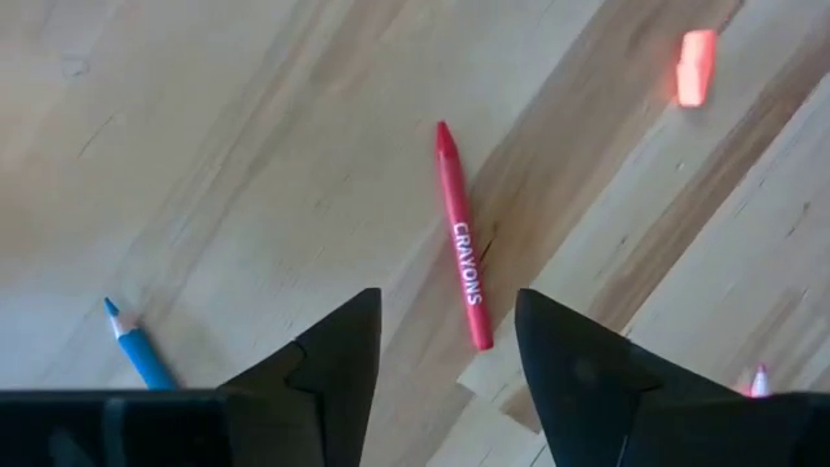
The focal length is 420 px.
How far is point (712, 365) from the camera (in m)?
0.18
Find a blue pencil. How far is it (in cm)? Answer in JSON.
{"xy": [134, 341], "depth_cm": 15.7}
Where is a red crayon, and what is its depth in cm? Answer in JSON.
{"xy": [448, 160], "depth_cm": 15.4}
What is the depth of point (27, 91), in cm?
14.2
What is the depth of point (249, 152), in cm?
15.1
